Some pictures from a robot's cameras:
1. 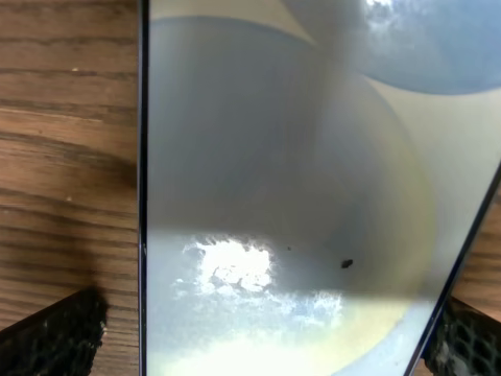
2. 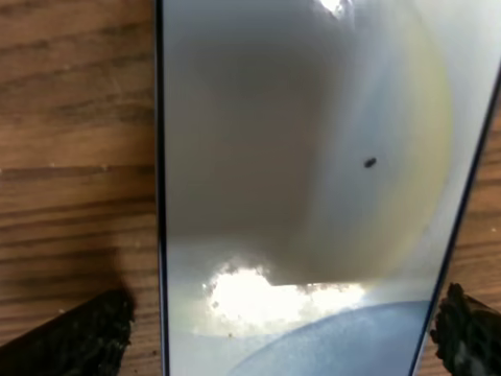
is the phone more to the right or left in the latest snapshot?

right

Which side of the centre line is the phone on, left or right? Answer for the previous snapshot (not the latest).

right

